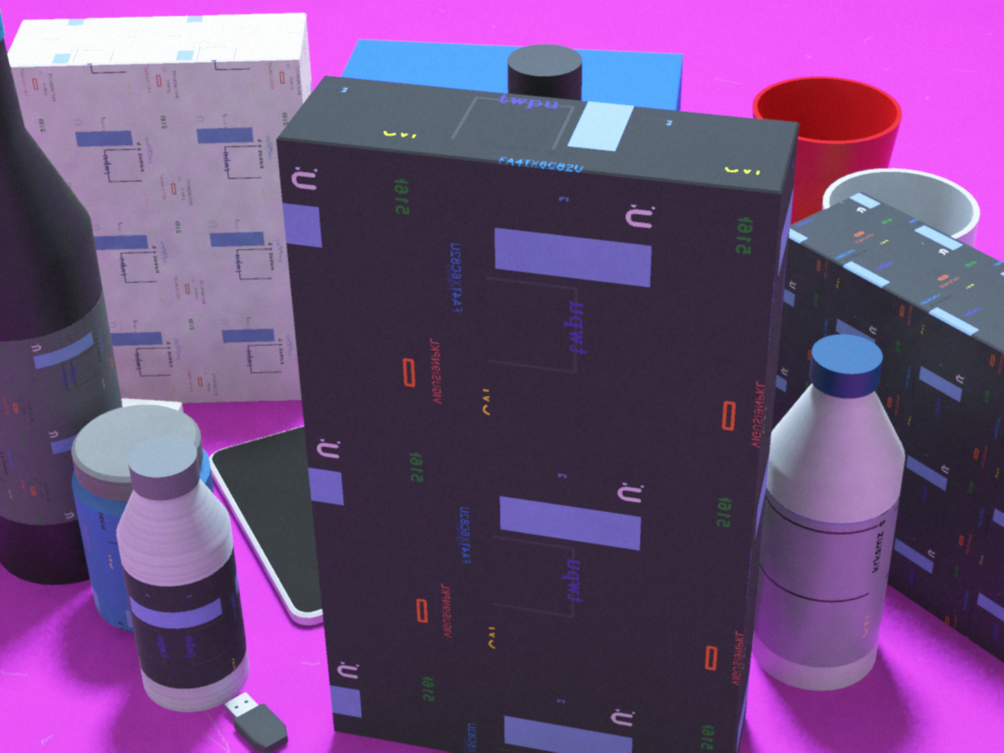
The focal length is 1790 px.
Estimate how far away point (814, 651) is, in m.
0.830
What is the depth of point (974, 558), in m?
0.845
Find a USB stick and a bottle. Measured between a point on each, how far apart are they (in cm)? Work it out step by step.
USB stick: pixel (257, 724), depth ≈ 82.2 cm
Bottle: pixel (181, 580), depth ≈ 79.2 cm
Gap in the image plane ≈ 7.5 cm
Depth gap = 82.2 - 79.2 = 3.0 cm
Distance = √(gap in the image plane² + depth gap²) = √(7.5² + 3.0²) = 8.1 cm
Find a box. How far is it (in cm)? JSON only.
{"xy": [535, 410], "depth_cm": 69.1}
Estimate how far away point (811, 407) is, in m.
0.778
